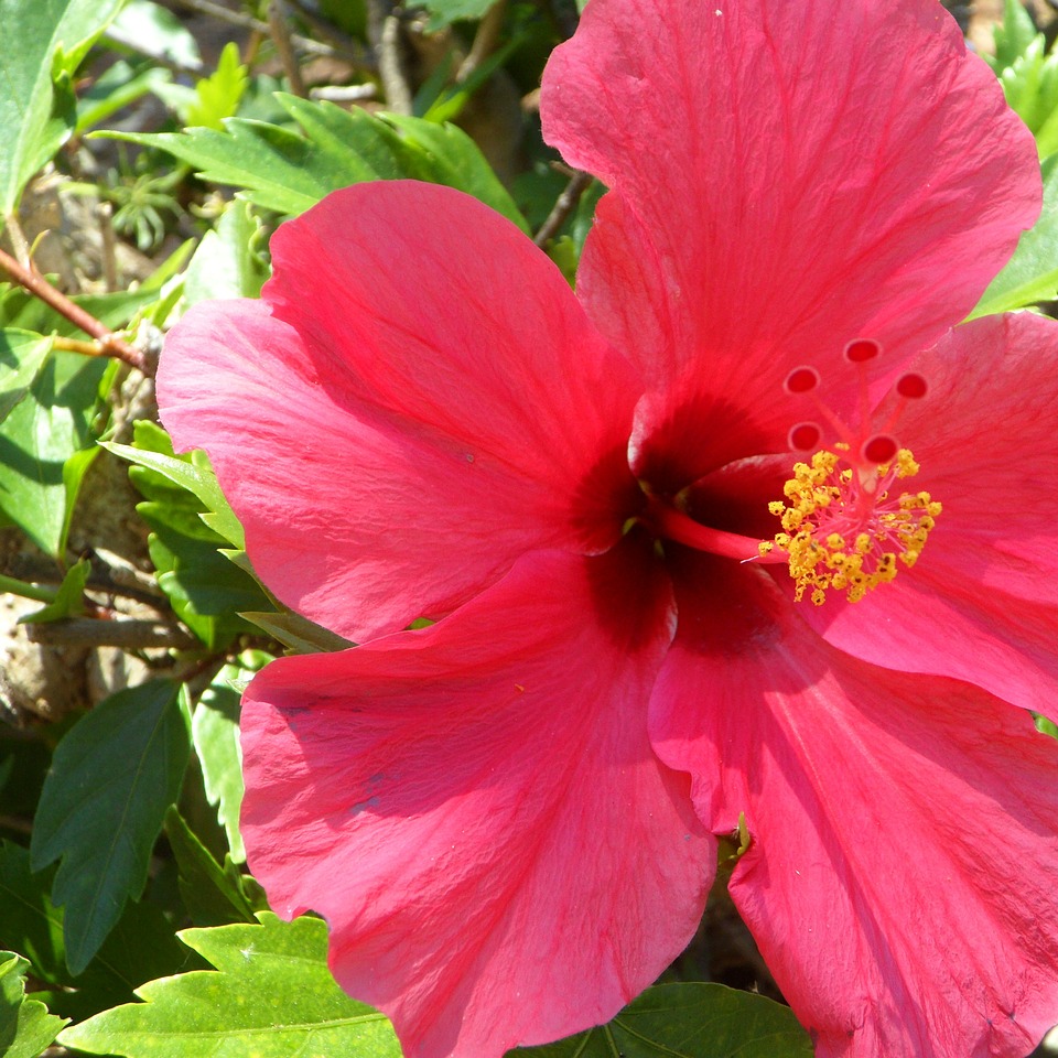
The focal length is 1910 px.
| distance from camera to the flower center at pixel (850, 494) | 208 mm. |
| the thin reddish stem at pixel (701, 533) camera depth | 218 mm. |
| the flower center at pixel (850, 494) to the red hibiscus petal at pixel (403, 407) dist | 49 mm. |
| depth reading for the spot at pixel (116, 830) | 238 mm. |
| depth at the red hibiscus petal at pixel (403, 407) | 196 mm. |
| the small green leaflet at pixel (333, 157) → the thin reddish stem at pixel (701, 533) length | 77 mm. |
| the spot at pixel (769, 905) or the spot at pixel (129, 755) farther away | The spot at pixel (129, 755). |
